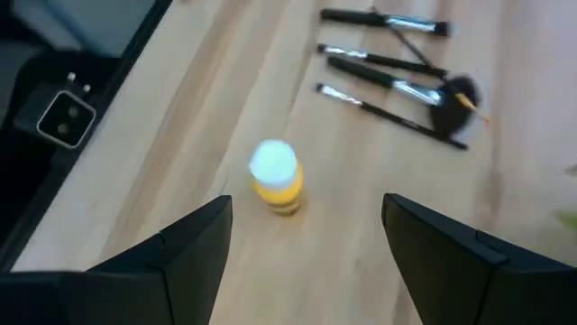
- Am I, at my fingertips, closer than 3 cm to the yellow paint bottle?
- No.
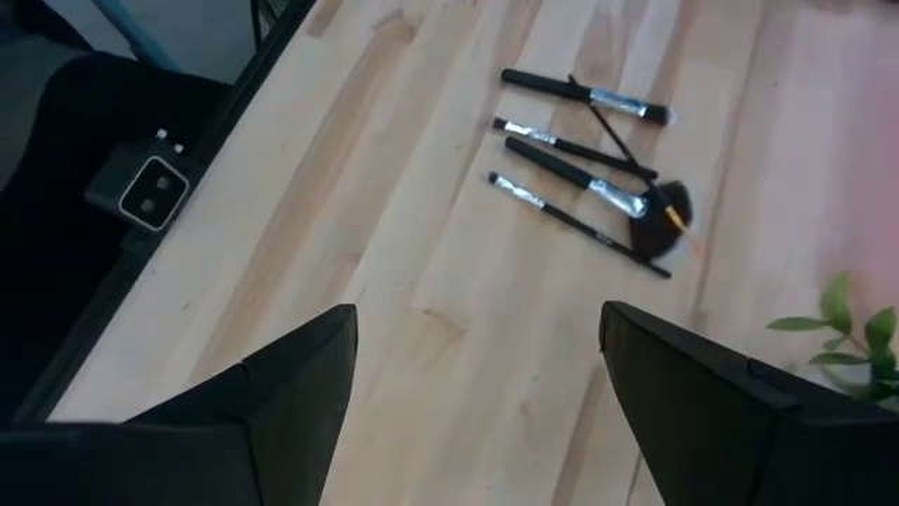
- Am I, at my fingertips, closer than 69 cm to the thin brush located at column 656, row 196?
- Yes.
